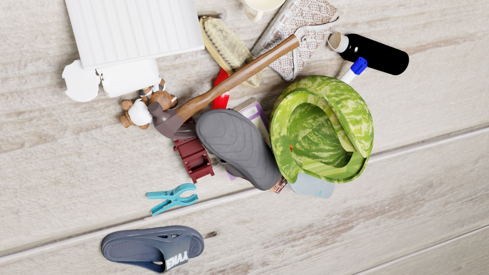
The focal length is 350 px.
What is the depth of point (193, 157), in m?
0.764
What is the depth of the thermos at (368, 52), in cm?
81.8
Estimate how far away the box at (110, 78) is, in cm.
63.7
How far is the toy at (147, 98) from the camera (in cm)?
70.7
